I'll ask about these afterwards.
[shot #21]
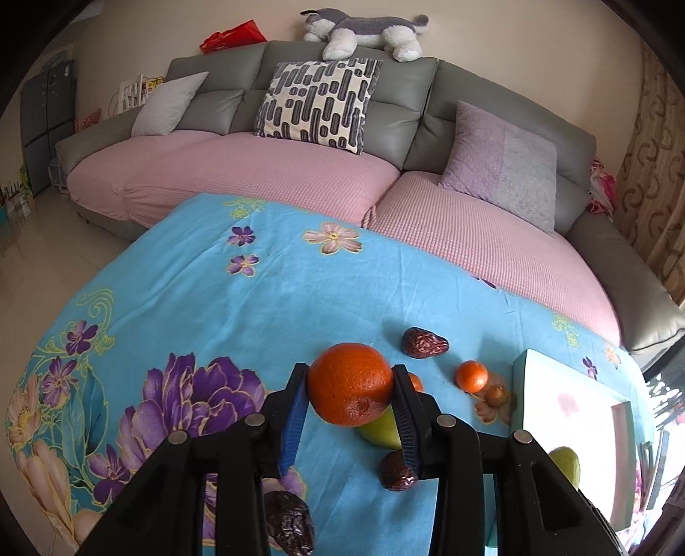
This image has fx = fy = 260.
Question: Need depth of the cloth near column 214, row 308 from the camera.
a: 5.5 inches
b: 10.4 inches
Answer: b: 10.4 inches

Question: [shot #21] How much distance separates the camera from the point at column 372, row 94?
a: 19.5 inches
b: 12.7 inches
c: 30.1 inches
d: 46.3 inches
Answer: c: 30.1 inches

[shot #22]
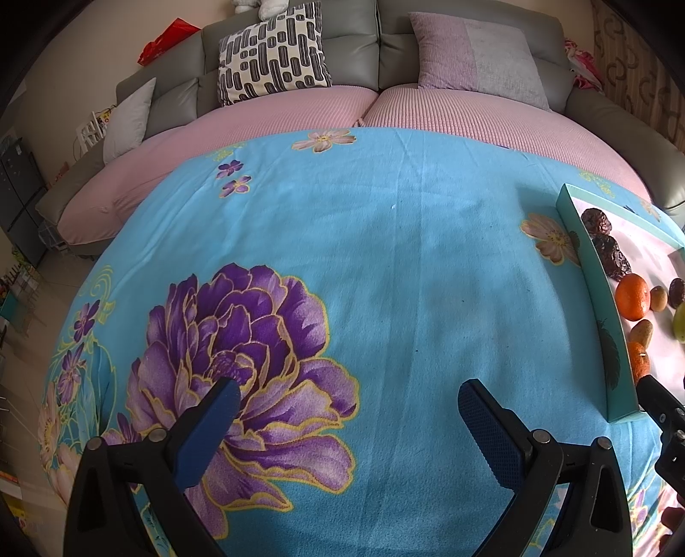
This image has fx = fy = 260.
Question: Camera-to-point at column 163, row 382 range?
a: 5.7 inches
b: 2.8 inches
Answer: a: 5.7 inches

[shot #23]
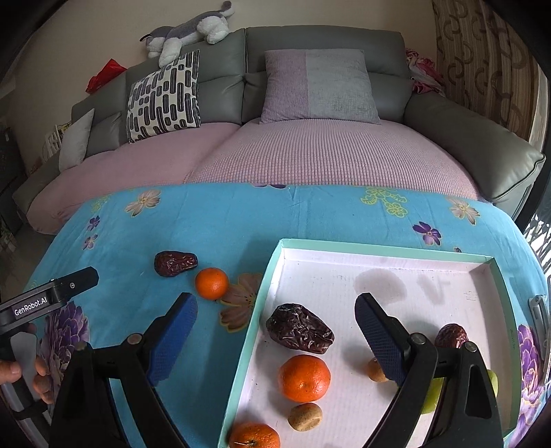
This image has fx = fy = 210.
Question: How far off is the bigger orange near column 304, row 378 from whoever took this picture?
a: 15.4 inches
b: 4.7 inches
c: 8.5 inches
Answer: b: 4.7 inches

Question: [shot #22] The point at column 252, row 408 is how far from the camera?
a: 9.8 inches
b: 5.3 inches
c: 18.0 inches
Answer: b: 5.3 inches

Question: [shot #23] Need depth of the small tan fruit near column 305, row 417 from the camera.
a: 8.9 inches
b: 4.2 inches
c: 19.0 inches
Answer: b: 4.2 inches

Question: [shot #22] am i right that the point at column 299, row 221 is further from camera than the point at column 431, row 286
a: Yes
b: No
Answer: a: Yes

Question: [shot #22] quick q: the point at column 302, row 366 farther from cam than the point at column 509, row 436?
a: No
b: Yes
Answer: b: Yes

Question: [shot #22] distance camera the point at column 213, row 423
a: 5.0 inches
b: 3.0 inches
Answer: b: 3.0 inches

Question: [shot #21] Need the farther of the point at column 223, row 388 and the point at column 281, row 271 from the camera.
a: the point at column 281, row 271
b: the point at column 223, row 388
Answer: a: the point at column 281, row 271

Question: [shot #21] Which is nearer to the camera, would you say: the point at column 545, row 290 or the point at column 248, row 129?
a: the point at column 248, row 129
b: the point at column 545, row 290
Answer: b: the point at column 545, row 290

